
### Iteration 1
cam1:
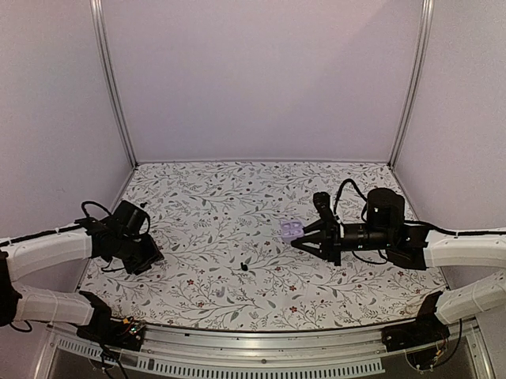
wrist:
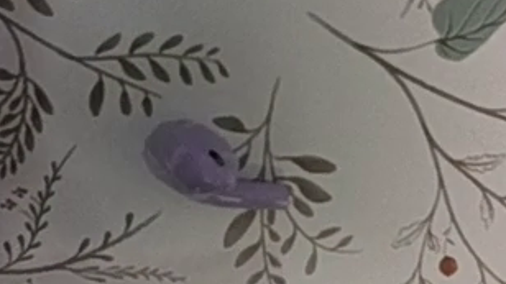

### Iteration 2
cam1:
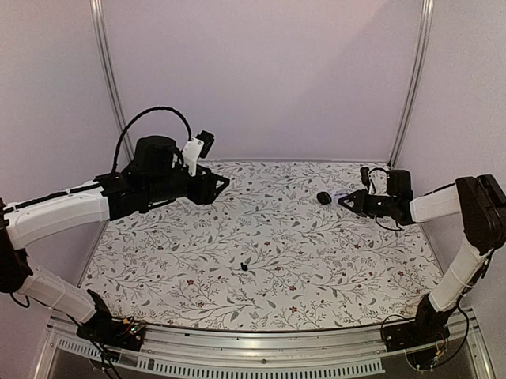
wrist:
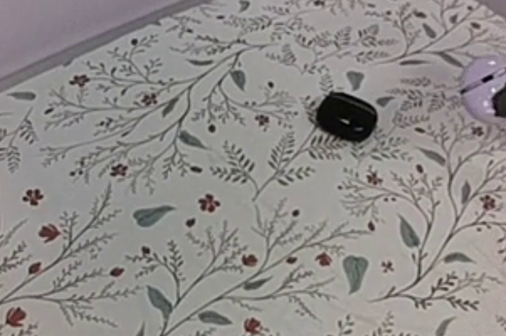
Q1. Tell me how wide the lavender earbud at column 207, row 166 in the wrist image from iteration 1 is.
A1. Roughly 0.5 inches.

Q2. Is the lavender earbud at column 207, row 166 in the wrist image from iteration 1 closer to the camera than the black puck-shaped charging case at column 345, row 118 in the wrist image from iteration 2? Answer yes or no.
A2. Yes.

